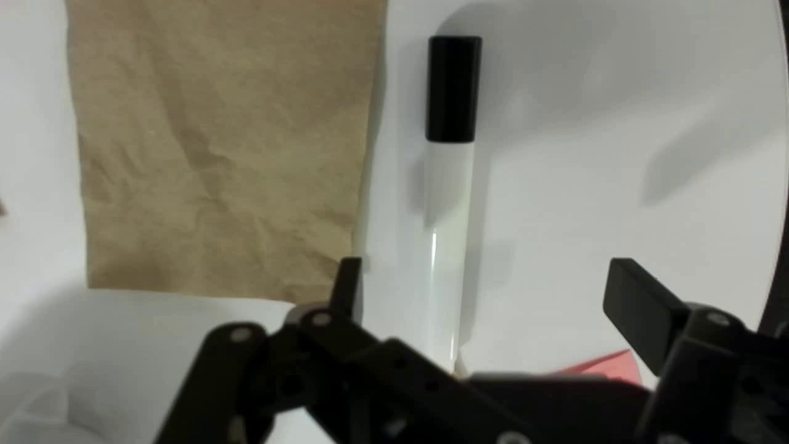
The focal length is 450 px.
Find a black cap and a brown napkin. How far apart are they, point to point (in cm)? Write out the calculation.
Black cap: at (456, 50), depth ≈ 15.0 cm
Brown napkin: at (223, 84), depth ≈ 15.5 cm
Offset across the image ≈ 8.0 cm
Depth offset = 15.5 − 15.0 = 0.5 cm
Total distance = √(offset across the image² + depth offset²) = √(8.0² + 0.5²) = 8.0 cm
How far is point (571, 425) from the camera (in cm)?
8.3
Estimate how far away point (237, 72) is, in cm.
15.4
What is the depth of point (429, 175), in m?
0.175
